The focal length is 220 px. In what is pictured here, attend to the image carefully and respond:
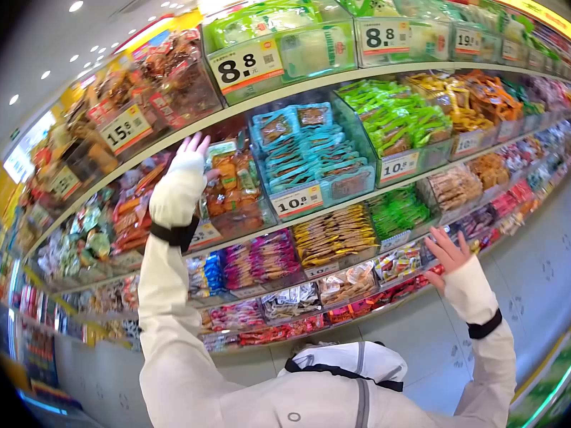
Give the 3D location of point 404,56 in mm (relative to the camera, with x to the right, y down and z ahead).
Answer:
(195, -263, 257)

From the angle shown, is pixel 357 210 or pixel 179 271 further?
pixel 357 210

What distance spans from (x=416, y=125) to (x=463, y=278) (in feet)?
0.965

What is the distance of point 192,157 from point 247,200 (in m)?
0.129

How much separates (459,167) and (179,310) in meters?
0.866

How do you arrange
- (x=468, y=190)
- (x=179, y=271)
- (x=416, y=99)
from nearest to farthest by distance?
(x=179, y=271) < (x=416, y=99) < (x=468, y=190)

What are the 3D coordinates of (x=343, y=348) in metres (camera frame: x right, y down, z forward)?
(0.148, 0.360, 0.493)

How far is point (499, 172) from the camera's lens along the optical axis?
50.5 cm

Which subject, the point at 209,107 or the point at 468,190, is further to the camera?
the point at 468,190

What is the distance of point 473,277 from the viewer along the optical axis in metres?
0.227

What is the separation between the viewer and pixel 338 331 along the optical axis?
1.225 metres

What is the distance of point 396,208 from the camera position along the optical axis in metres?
0.618

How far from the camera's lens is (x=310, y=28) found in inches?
8.47

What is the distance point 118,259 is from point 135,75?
42.5cm

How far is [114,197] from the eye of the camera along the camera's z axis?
19.06 inches

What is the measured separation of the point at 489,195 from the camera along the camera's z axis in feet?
1.789

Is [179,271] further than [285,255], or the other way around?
[285,255]

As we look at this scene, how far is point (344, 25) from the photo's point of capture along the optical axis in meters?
0.214

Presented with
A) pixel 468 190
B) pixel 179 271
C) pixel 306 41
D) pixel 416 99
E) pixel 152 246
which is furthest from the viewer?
pixel 468 190

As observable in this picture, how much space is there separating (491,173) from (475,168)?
8.3cm

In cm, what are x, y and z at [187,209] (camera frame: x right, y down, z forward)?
(-15.0, -0.6, 31.5)

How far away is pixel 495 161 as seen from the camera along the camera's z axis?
52.7 centimetres

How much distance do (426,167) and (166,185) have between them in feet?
1.695
